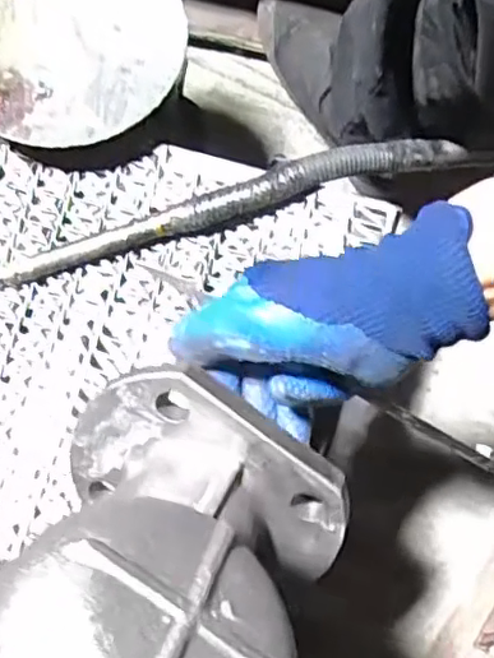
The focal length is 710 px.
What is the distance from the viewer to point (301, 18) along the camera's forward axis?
2.359ft

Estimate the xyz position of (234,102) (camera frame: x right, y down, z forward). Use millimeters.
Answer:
(-14, -238, 771)

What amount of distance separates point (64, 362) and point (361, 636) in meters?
0.365

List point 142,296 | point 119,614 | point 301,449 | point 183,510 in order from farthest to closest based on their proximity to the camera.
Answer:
1. point 142,296
2. point 301,449
3. point 183,510
4. point 119,614

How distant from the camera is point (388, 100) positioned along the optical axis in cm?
51.0

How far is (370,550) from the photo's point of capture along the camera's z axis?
0.642 m

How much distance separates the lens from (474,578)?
62.3cm

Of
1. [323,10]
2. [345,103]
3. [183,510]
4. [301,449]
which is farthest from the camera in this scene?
[323,10]

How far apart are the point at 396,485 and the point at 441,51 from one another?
37.2 cm

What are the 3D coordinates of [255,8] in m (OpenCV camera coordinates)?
(0.009, -0.318, 0.733)

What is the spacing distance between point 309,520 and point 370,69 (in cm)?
30.1

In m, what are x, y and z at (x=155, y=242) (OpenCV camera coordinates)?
(-0.065, -0.060, 0.507)

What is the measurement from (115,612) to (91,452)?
0.569ft

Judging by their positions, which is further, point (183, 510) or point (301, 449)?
point (301, 449)

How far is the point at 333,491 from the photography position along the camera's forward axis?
36.2 centimetres

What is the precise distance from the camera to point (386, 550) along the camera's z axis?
0.641 meters

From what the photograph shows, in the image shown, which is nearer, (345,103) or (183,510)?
(183,510)

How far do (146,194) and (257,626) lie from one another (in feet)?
1.124

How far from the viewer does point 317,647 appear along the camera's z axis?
0.620 meters

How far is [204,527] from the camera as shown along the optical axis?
0.969 ft

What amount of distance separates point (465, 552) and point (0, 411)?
41.9cm

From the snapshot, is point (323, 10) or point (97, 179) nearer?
point (97, 179)

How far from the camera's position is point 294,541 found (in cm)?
38.2
